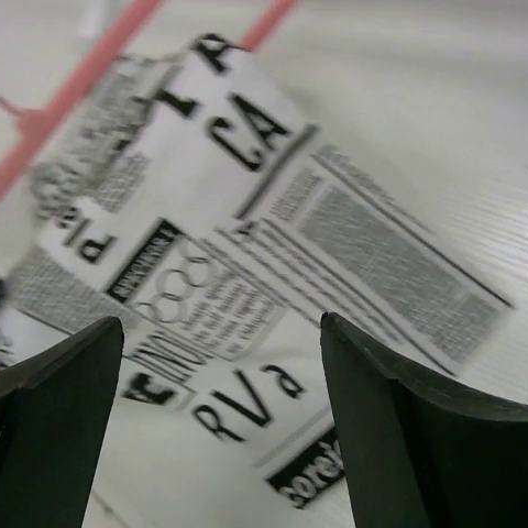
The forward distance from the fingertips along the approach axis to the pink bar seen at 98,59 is 0.15 m.
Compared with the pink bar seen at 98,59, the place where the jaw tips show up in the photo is lower.
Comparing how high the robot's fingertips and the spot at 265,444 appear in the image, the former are higher.
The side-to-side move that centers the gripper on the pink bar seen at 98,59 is 0.07 m to the left.
